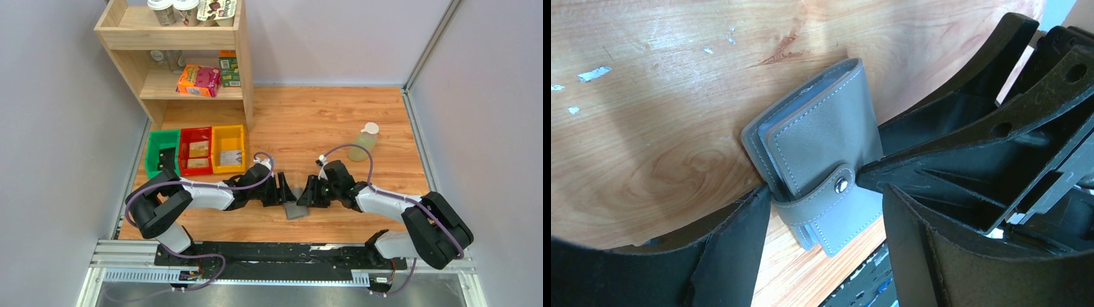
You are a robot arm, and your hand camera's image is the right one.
Looking down the gripper's axis, the fingertips are behind the card holder at pixel (827, 135) by 0.02 m.
